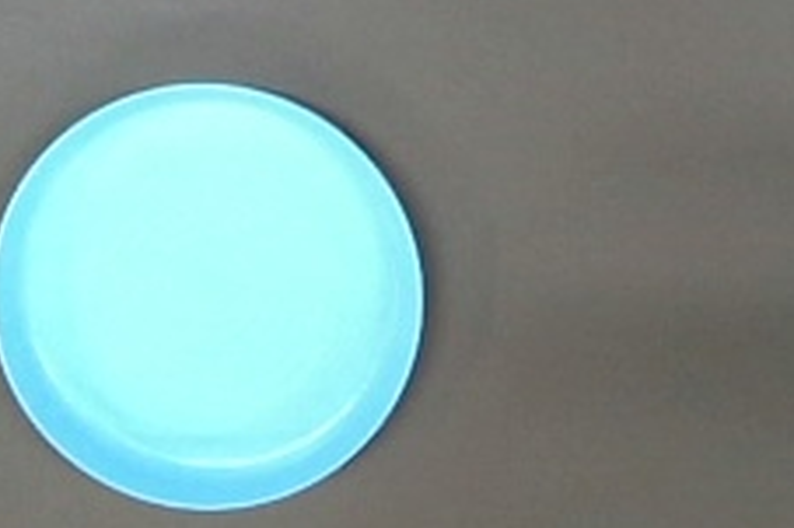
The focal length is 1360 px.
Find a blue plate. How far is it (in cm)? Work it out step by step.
Location: (201, 270)
Edges: (206, 85), (206, 508)
Size in the image = 508 - 85 = 423 px
Real size ≈ 18.5 cm
Distance = focal length × real size / size in the image = 1360 × 18.5 / 423 = 59.5 cm
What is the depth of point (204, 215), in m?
0.593
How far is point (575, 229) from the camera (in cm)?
59.7
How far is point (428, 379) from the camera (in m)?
0.603
